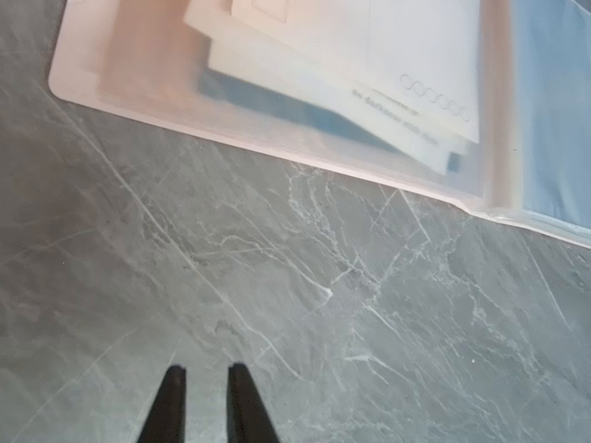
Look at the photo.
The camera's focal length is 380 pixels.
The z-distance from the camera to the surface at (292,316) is 18 cm.
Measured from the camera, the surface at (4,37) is 11 cm away.
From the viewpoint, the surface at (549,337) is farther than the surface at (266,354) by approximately 11 cm.
